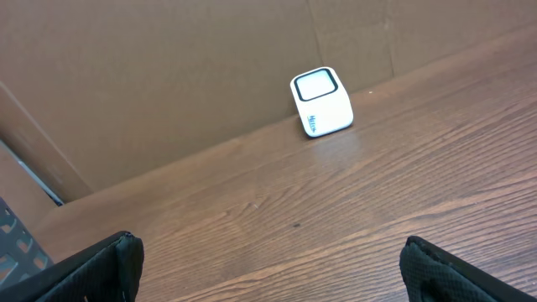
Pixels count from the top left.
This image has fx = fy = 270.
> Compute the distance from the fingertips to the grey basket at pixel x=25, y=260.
I estimate 24.8 cm.
